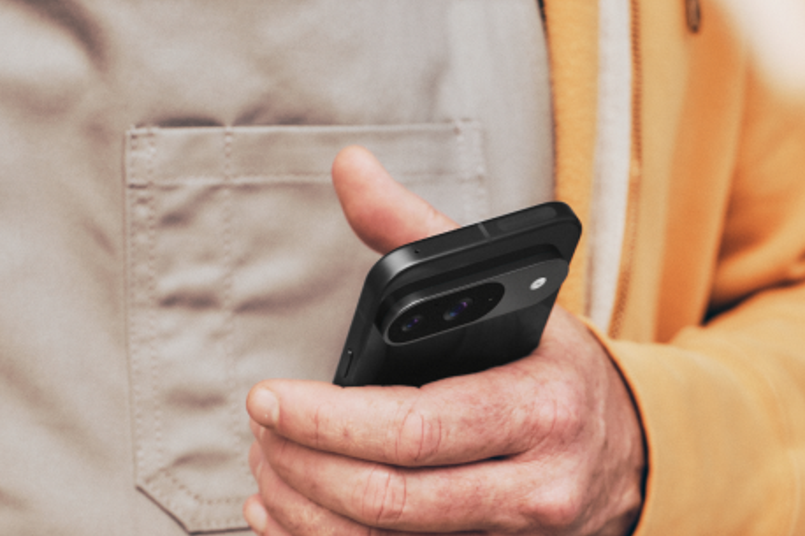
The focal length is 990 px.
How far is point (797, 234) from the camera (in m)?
0.535
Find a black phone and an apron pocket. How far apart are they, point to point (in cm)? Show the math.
Black phone: pixel (459, 299), depth ≈ 33.1 cm
Apron pocket: pixel (248, 283), depth ≈ 42.5 cm
Gap across the image ≈ 9.8 cm
Depth gap = 42.5 − 33.1 = 9.4 cm
Total distance = √(gap across the image² + depth gap²) = √(9.8² + 9.4²) = 13.6 cm
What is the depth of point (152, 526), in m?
0.409
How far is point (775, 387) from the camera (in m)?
0.467
